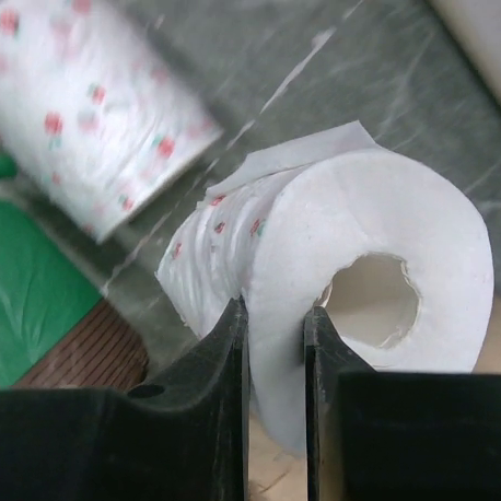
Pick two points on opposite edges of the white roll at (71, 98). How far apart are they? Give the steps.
Actual size: about 9.7 cm
Edges: (11, 153), (140, 37)
Apparent size = sqrt((140 - 11)^2 + (153 - 37)^2) = 173 px
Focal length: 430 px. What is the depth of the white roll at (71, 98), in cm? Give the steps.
Depth = focal length * actual size / apparent size = 430 * 9.7 / 173 = 24.1 cm
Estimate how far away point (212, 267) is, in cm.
16.5
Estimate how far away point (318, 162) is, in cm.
14.6
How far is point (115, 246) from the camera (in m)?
0.33
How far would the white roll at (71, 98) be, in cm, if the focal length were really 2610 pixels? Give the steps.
Depth = focal length * actual size / apparent size = 2610 * 9.7 / 173 = 146.3 cm
